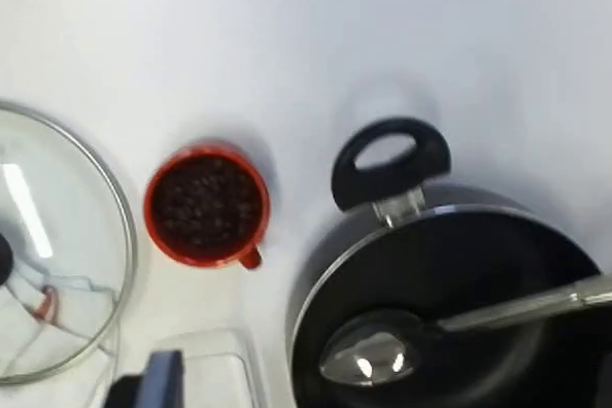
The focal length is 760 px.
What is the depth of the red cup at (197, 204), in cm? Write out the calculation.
Physical size ≈ 9.5 cm
Edges: (143, 204), (269, 206)
Size in pixels = √((269 - 143)² + (206 - 204)²) = 126 px
Depth = focal length · physical size / size in pixels = 760 · 9.5 / 126 = 57.3 cm
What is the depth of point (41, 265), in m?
0.646
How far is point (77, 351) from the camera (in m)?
0.668
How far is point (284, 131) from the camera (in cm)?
60.5
